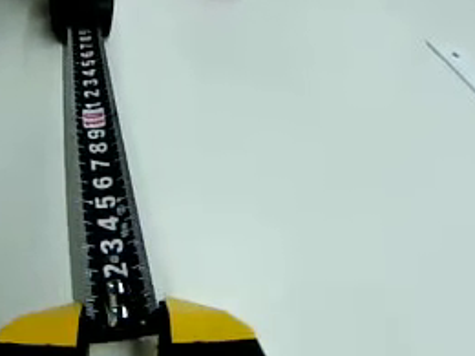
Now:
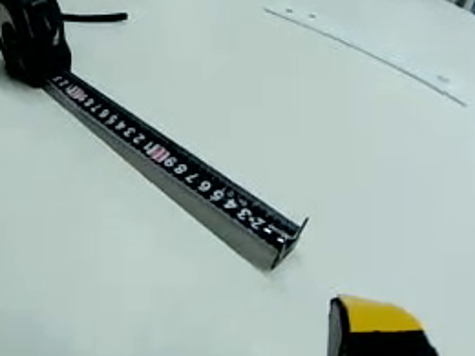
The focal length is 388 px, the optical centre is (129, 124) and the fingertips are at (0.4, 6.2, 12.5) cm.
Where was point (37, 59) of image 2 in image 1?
[65, 1]
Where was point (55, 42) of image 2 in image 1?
out of view
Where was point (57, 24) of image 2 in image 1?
out of view
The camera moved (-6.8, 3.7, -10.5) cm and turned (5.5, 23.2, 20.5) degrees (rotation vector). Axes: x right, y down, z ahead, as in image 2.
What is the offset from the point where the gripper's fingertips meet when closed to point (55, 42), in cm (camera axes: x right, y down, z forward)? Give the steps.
In image 1: out of view, so can't triangulate
Depth by eye ≈ 32.3 cm
Right of the camera ≈ -6.3 cm
Down from the camera ≈ -7.0 cm
Offset = (right, down, depth) - fingertips = (-6.3, -7.0, 32.3) - (0.4, 6.2, 12.5) = (-6.7, -13.2, 19.8) cm
Would closing now pinch that exact spot? no
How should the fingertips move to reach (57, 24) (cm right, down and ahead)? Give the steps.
In image 1: out of view, so can't triangulate
Depth by eye ≈ 32.2 cm
Right of the camera ≈ -6.2 cm
Down from the camera ≈ -8.6 cm
Offset = (right, down, depth) - fingertips = (-6.2, -8.6, 32.2) - (0.4, 6.2, 12.5) = (-6.6, -14.8, 19.7) cm
Would closing now pinch that exact spot? no
